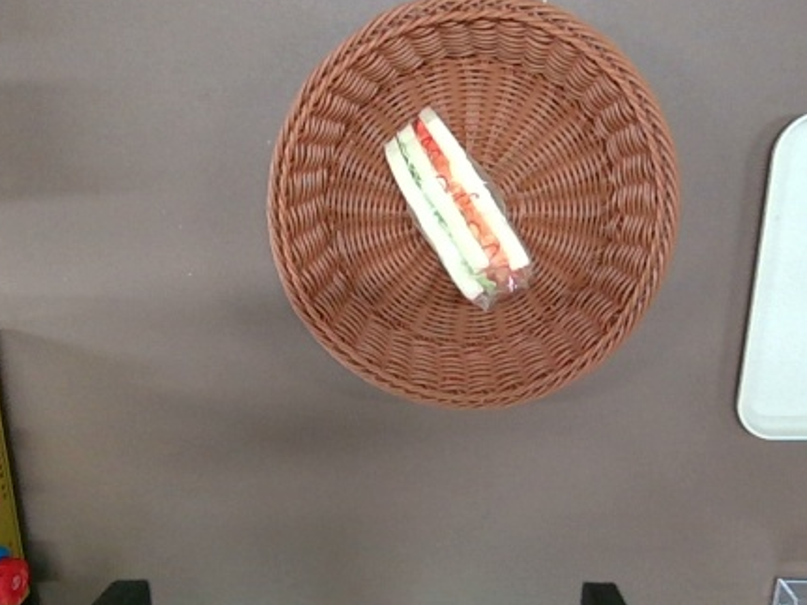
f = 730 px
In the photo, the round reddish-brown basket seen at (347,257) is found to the left of the gripper.
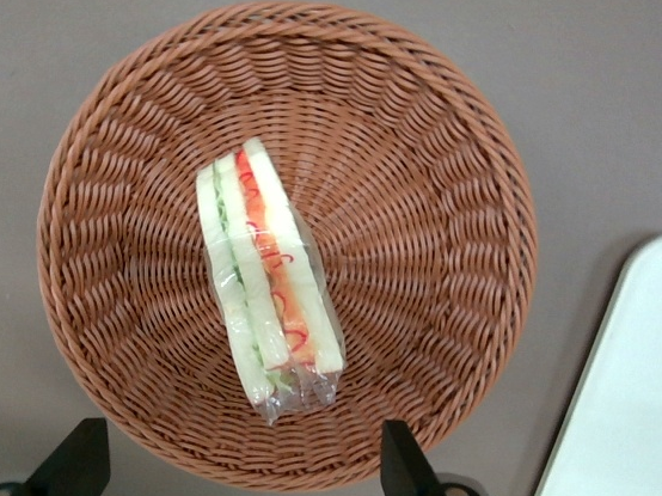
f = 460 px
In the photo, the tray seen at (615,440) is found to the right of the gripper.
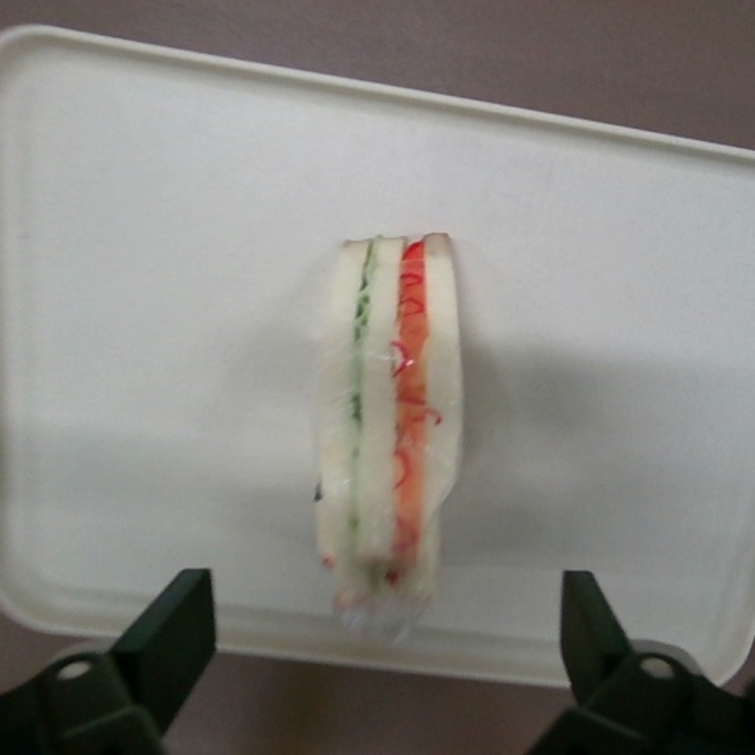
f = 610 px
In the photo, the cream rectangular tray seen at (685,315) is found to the right of the gripper.
